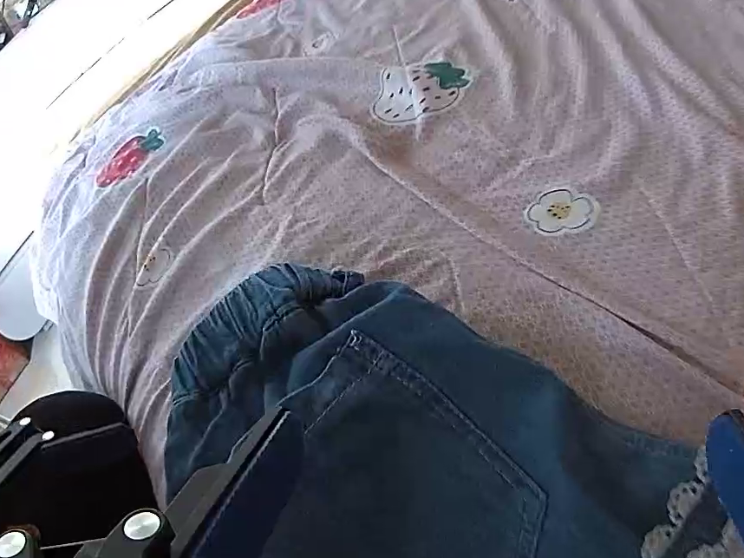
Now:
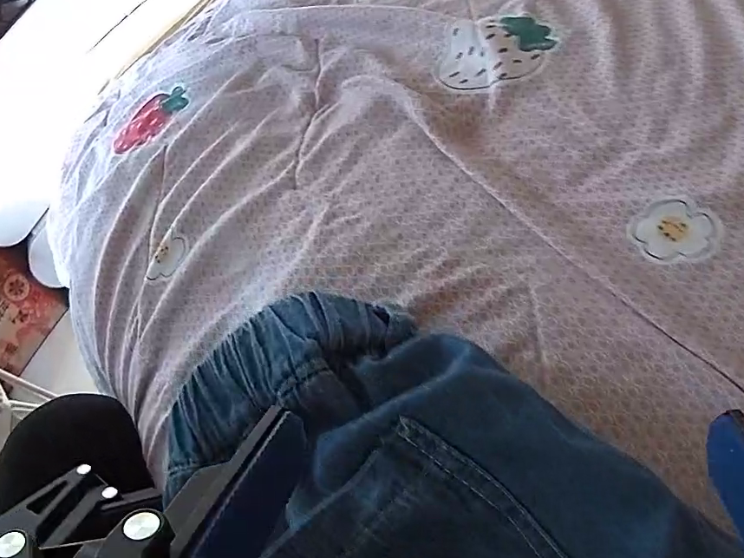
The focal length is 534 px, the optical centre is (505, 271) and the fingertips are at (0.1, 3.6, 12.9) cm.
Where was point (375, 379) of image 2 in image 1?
[335, 312]
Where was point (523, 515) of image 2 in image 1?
[445, 403]
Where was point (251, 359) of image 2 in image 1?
[240, 310]
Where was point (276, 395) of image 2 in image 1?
[261, 331]
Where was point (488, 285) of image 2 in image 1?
[419, 261]
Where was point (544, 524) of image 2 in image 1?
[462, 408]
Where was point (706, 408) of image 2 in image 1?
[588, 331]
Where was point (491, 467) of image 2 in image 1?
[419, 366]
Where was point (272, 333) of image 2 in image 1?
[257, 289]
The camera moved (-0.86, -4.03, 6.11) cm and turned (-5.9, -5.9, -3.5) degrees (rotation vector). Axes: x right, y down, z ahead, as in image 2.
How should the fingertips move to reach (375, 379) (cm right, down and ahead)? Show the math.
Same point in image 1: (335, 312)
Lens distortion: small
Corrected for the turn = (335, 312) rotated by (5.9, 5.9, 3.5) degrees = (394, 248)
Shift in y = 248 - 379 = -131 px
Pixels from centre = 248 - 271 = -23 px
Depth = (focal length · move down - pixels from centre · move ahead) / shift = (534 · (-4.03) - (-23) · 6.11) / (-131) = (-2152.02 - (-140.53)) / (-131) = -2011.49 / (-131) = 15.4 cm
Right of the camera ≈ -3.9 cm
Down from the camera ≈ 3.2 cm
From the fingertips = (right, down, depth) - fingertips = (-3.9, 3.2, 15.4) - (0.1, 3.6, 12.9) = (-4.0, -0.4, 2.5) cm
Between the fingers? no
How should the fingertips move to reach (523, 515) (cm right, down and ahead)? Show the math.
Same point in image 1: (445, 403)
Lens distortion: too large to triangulate
Estimated depth ≈ 13.2 cm
Right of the camera ≈ 0.5 cm
Down from the camera ≈ 6.5 cm
From the fingertips = (right, down, depth) - fingertips = (0.5, 6.5, 13.2) - (0.1, 3.6, 12.9) = (0.4, 2.9, 0.3) cm
Between the fingers? no
